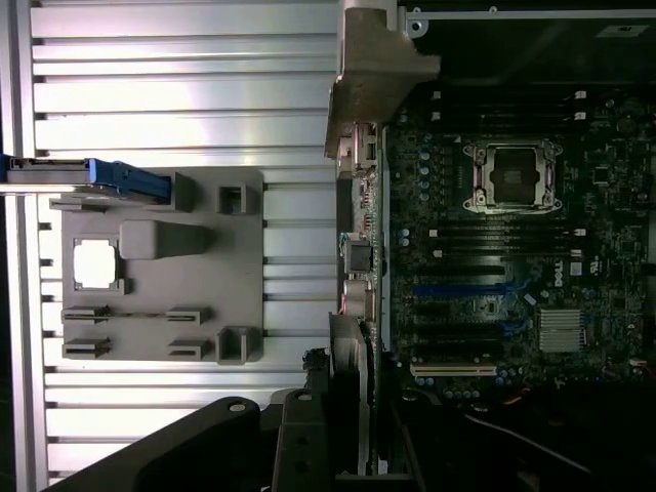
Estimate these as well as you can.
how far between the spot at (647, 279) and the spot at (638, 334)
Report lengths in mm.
58 mm.
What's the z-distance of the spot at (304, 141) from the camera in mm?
431 mm.
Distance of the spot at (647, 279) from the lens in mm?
415 mm.
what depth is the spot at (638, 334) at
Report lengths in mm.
415 mm.
